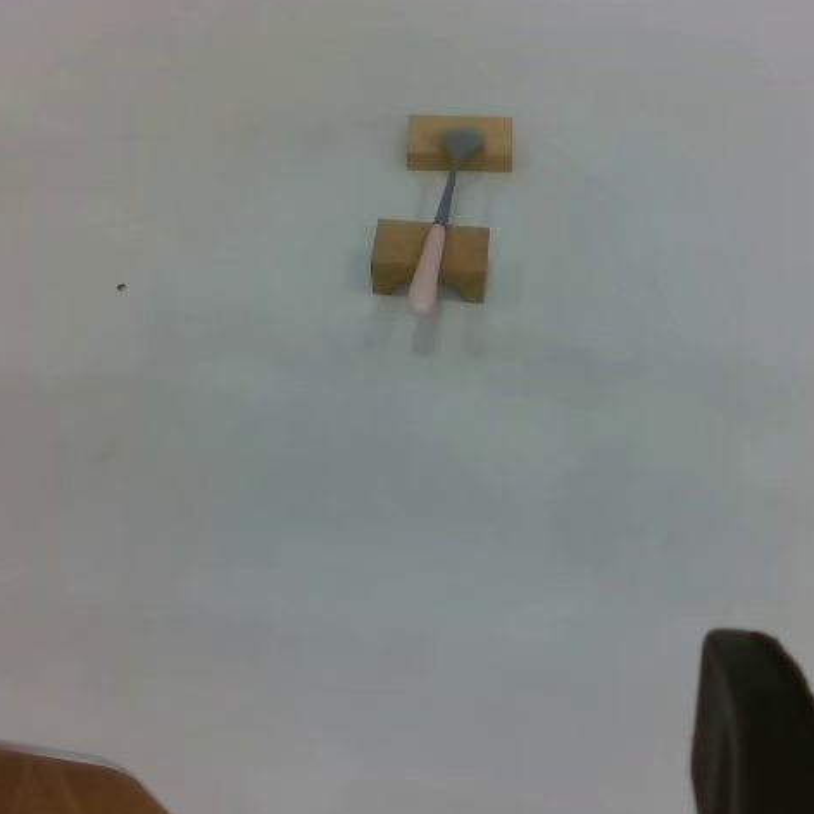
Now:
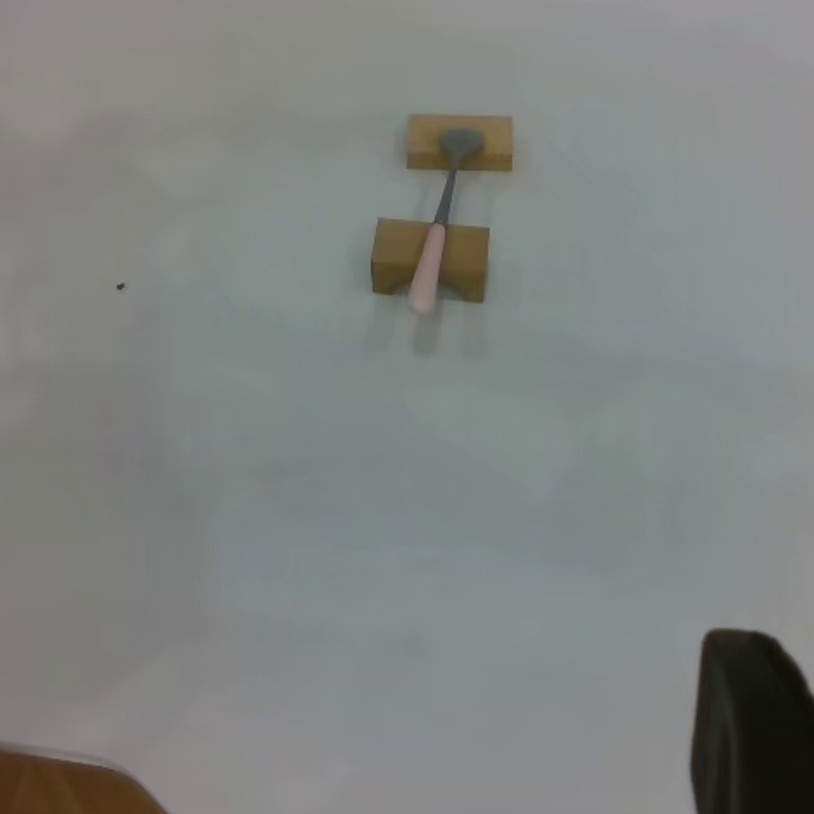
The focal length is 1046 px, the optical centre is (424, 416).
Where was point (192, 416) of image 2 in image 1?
[192, 416]
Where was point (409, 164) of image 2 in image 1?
[409, 165]
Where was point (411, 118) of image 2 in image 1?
[411, 119]
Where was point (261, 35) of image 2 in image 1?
[261, 36]
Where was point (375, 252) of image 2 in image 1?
[375, 253]
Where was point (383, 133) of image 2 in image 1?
[383, 134]
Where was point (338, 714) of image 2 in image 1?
[338, 715]
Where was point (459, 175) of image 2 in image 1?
[459, 175]
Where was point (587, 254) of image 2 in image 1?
[586, 255]
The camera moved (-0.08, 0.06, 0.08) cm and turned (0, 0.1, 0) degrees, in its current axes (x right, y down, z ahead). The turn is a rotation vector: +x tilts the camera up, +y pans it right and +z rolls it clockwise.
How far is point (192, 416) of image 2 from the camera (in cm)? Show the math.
Match in image 1: (192, 416)
Lens distortion: small
With the camera's turn undone = (192, 416) rotated by (0, -0.1, 0) degrees = (190, 416)
Shift in x = 190 - 192 = -2 px, too small to triangulate
Estimated depth ≈ 52.6 cm
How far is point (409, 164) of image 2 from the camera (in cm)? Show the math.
Match in image 1: (409, 165)
Lens distortion: small
With the camera's turn undone = (409, 165) rotated by (0, -0.1, 0) degrees = (407, 165)
Shift in x = 407 - 409 = -2 px, too small to triangulate
Estimated depth ≈ 60.7 cm
